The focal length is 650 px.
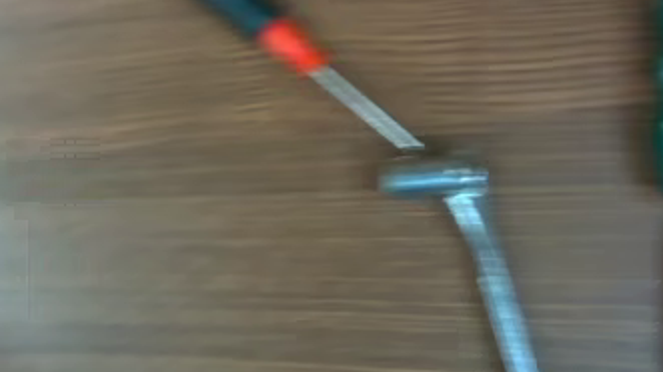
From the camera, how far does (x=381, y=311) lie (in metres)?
0.251

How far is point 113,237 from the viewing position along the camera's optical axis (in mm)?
252

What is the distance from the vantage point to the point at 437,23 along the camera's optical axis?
10.25 inches

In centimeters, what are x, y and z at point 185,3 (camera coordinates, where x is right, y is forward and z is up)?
(-5.9, 26.0, 7.3)

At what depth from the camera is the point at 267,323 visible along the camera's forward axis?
25.0 centimetres

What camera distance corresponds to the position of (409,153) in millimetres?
256

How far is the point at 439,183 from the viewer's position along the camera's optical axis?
0.241 m

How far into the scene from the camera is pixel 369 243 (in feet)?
0.831

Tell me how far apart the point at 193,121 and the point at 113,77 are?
3.8 centimetres

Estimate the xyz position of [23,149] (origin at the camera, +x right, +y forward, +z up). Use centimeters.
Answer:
(-12.7, 25.4, 1.6)

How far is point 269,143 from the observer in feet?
0.839

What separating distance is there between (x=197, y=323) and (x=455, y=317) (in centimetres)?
9.9

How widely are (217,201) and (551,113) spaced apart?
129 millimetres

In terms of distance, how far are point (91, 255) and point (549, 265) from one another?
0.176 m

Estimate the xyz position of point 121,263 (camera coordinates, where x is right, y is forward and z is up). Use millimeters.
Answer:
(-85, 251, -31)

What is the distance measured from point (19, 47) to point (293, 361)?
0.560 ft

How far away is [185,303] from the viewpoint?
250mm

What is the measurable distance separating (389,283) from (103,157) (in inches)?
4.87
